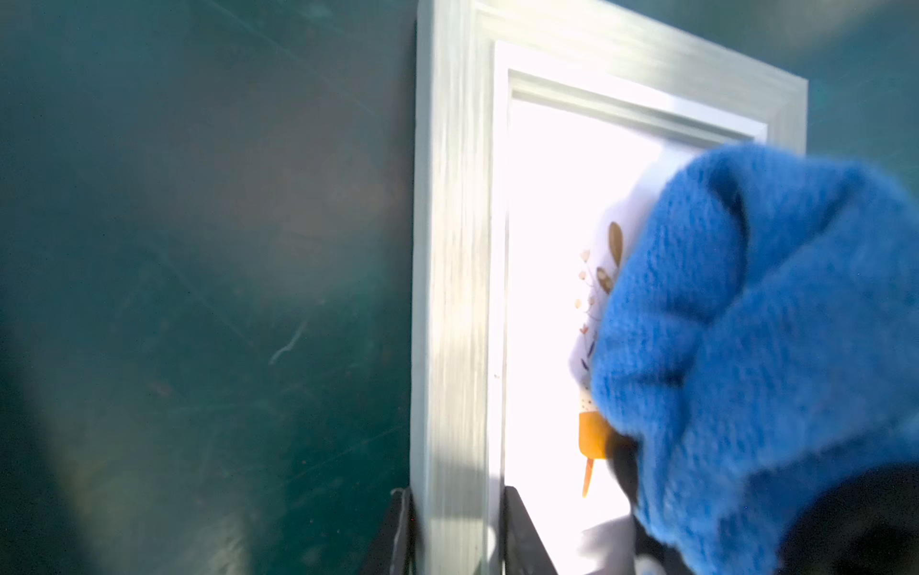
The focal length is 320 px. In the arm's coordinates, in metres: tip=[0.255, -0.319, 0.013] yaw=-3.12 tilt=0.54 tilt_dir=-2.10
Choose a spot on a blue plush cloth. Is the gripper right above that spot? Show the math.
Blue plush cloth: at (757, 356)
Spot straight below the gripper: (456, 480)
Error right in the image ~ 0.056 m
Error up in the image ~ 0.039 m
Image right, in the arm's axes = (cos(yaw), sin(yaw)) = (cos(-3.12), sin(-3.12)) = (-1.000, -0.022)
Image up, in the arm's axes = (-sin(yaw), cos(yaw)) = (0.022, -1.000)
Move = error right * image right + error up * image up = 0.056 * (-1.000, -0.022) + 0.039 * (0.022, -1.000) = (-0.055, -0.040) m
Goal = tip + move = (0.255, -0.319) + (-0.055, -0.040) = (0.200, -0.359) m
Distance to move = sqrt((-0.055)**2 + (-0.040)**2) = 0.068 m
Lined up (within 0.02 m)? 0.068 >= 0.02, so no
